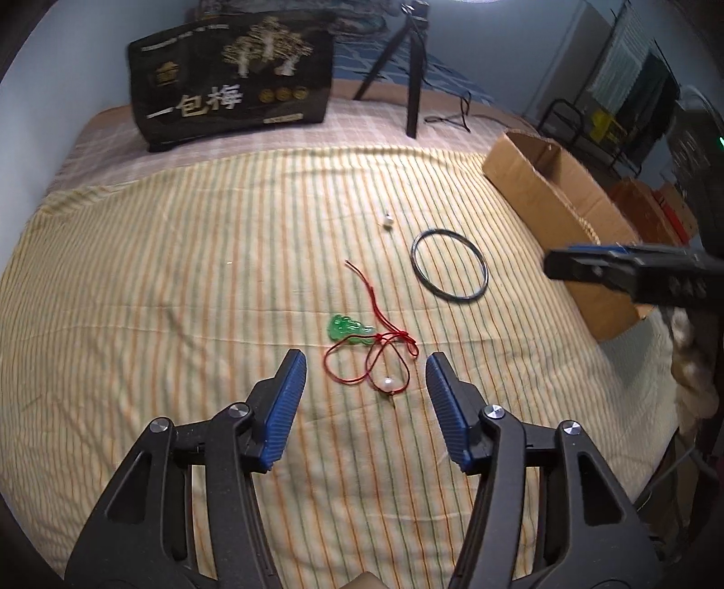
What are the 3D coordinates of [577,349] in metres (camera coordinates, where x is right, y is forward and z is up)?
(0.204, 0.201, -0.060)

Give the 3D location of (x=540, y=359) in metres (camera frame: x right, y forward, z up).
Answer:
(0.147, 0.190, -0.060)

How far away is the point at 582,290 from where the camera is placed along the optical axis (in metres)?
0.217

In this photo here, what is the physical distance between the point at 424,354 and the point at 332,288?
7.5 centimetres

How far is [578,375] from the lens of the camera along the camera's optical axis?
18.7cm

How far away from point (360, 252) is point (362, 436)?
0.422ft

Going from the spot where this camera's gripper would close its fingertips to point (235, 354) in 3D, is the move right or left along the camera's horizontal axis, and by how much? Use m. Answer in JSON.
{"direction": "left", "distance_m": 0.075}

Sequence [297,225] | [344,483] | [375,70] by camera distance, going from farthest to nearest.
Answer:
1. [375,70]
2. [297,225]
3. [344,483]

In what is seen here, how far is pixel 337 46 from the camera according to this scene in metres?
0.687

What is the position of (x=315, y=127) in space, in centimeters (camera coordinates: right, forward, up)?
(-5.8, 30.2, 19.5)

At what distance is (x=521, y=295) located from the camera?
0.714 ft

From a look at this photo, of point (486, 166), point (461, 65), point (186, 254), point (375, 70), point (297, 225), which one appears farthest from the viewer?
point (461, 65)

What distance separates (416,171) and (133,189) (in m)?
0.296

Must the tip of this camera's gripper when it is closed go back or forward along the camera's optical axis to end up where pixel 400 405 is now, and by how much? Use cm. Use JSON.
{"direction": "forward", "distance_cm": 2.5}

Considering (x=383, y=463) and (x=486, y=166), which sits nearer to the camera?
(x=383, y=463)

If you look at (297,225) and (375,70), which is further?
(375,70)

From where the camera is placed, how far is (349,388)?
0.510 ft

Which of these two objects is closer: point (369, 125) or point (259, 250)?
point (259, 250)

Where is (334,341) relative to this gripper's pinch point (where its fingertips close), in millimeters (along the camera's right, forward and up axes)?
(-17, 39, 0)

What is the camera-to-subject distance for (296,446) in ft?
0.435

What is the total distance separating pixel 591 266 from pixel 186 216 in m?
0.285

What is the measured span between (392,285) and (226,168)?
19.2 cm

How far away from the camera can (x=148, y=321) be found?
14.5 centimetres

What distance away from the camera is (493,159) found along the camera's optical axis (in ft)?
0.937

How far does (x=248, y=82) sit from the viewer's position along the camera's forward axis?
22.8 centimetres

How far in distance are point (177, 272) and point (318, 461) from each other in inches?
6.18

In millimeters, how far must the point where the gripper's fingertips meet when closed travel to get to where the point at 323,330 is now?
48
